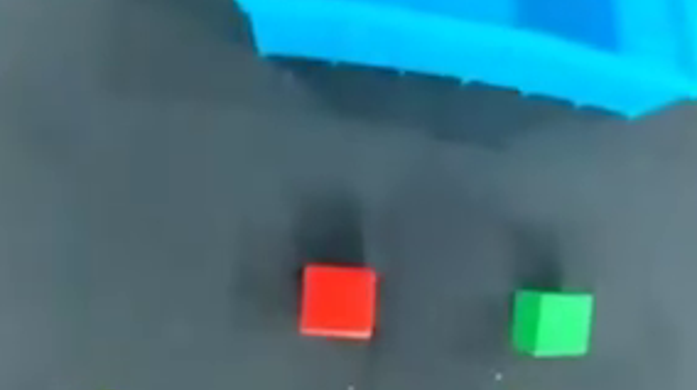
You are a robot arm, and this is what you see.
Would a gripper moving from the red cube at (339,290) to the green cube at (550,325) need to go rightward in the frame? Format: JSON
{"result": "yes"}
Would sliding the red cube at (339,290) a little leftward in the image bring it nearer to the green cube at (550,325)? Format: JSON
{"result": "no"}
